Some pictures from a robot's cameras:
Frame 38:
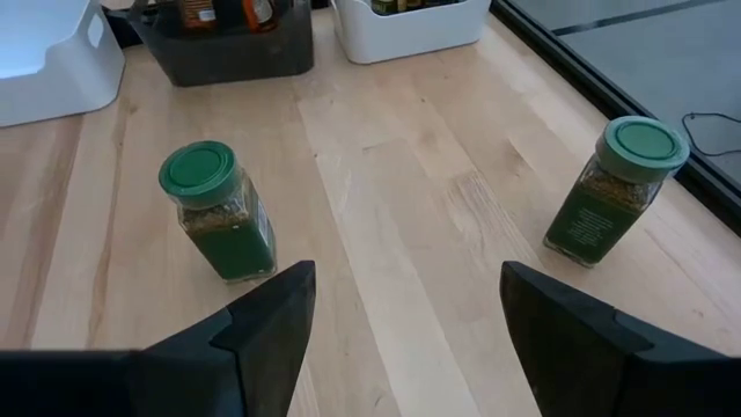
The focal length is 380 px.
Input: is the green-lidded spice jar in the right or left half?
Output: Right.
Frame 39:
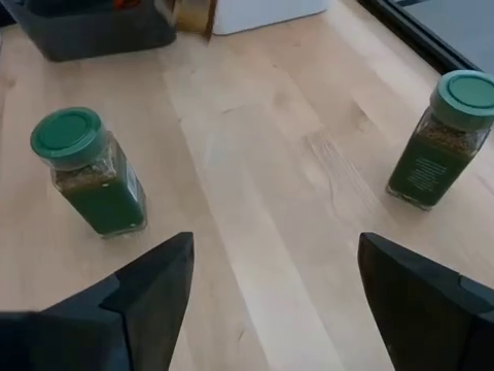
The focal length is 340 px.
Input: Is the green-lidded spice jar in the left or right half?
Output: Right.
